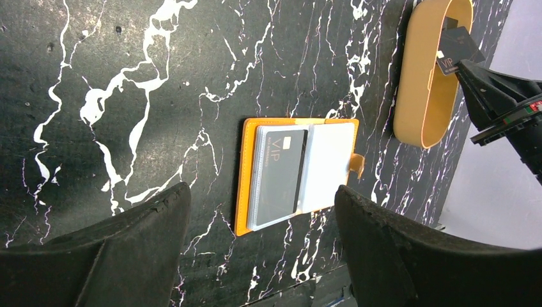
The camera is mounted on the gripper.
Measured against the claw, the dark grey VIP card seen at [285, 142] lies right.
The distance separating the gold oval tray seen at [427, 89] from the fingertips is twenty-nine centimetres.
